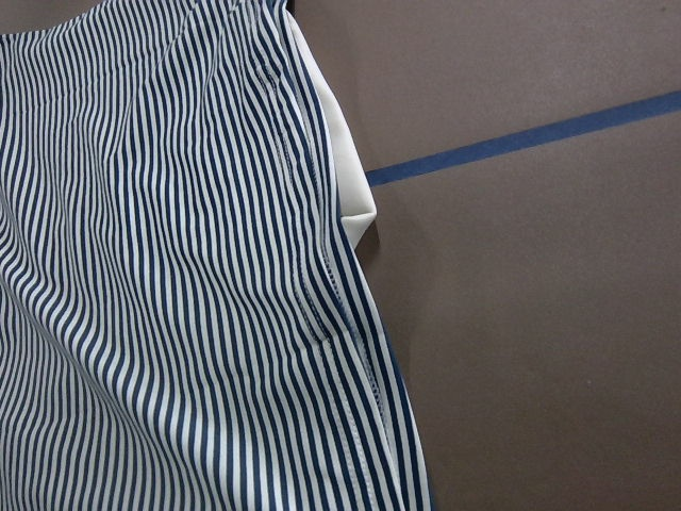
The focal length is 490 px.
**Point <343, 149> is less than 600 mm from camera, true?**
Yes.

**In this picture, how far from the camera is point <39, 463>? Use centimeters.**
Somewhere near 28.1 cm.

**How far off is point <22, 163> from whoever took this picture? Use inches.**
Roughly 15.6 in from the viewpoint.

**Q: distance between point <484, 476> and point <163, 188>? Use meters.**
They're about 0.247 m apart.

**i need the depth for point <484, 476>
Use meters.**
Around 0.208 m.

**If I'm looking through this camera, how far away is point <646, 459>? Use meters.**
Estimated at 0.190 m.

